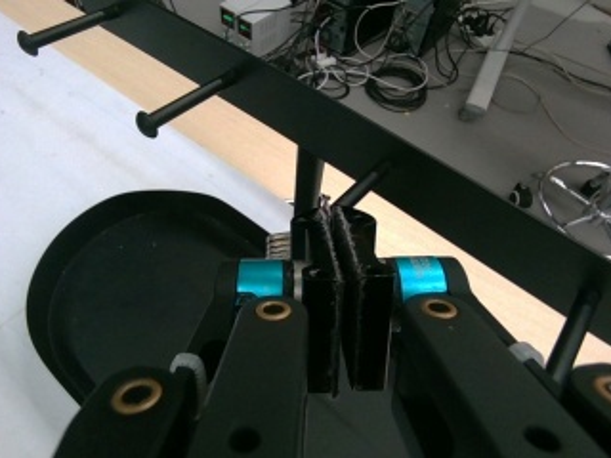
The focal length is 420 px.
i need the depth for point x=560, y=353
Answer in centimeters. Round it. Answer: Roughly 9cm.
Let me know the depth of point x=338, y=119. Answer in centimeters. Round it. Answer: The camera is 13cm from point x=338, y=119.
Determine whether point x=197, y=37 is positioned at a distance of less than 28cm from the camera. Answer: Yes.
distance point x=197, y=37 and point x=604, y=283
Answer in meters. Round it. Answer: Roughly 0.15m.
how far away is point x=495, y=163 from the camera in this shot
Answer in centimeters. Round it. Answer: 144cm from the camera.
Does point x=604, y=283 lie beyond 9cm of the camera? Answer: Yes.
